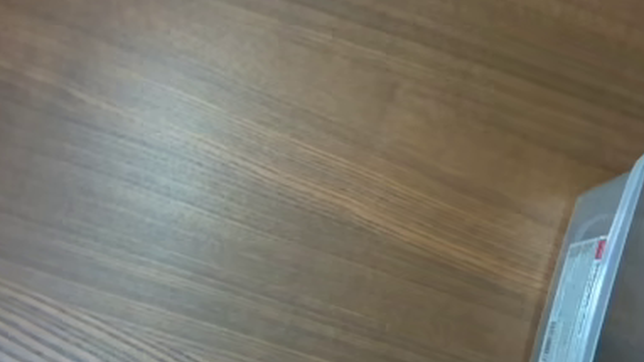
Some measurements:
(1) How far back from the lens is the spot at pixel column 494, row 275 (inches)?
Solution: 14.1 in.
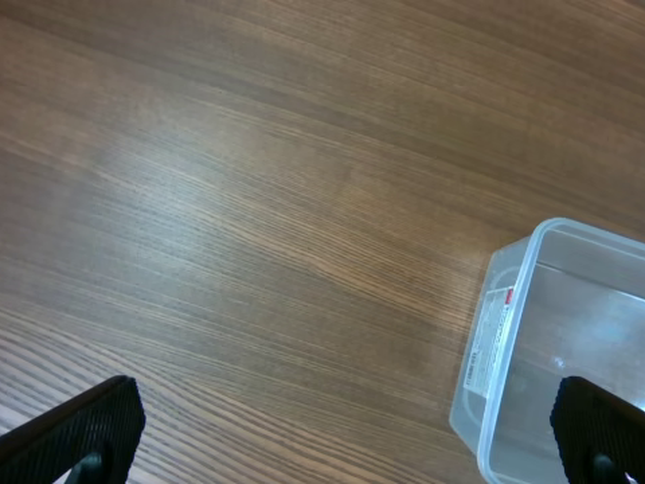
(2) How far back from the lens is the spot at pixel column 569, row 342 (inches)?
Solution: 14.8 in.
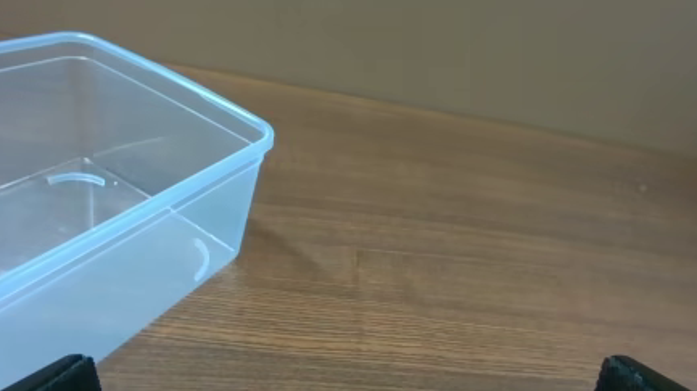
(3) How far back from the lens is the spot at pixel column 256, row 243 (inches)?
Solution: 14.5 in.
